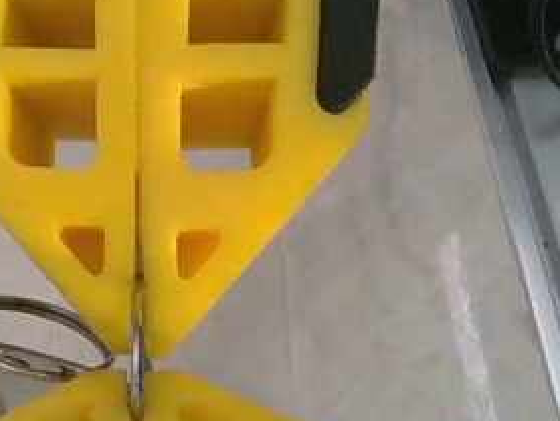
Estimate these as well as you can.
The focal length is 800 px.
Input: Is the spot at (403, 37) more remote from the camera than the spot at (257, 227)?
(1) No
(2) Yes
Output: 2
Input: For my depth test, please say which of the spot at (439, 235) and the spot at (114, 59) is the farther object.
(1) the spot at (439, 235)
(2) the spot at (114, 59)
Output: 1
Input: How much distance separates the camera from the spot at (154, 79)?
(1) 8.2 cm
(2) 5.7 cm
(3) 2.7 cm
(4) 3.9 cm
Output: 1
Input: Please estimate how far the spot at (1, 215) lies from the spot at (257, 227).
(1) 2.8 cm
(2) 1.5 cm
Output: 1
Input: How far away does the spot at (108, 39) sit from the point where this was shot?
(1) 8.0 cm
(2) 4.8 cm
(3) 13.6 cm
(4) 23.0 cm
Output: 1
Input: Distance of the spot at (1, 215) from the lens?
(1) 15.2 cm
(2) 8.4 cm
Output: 2
Input: Distance, the spot at (108, 39) to the spot at (154, 79)? [centimetres]
Output: 0.7 cm
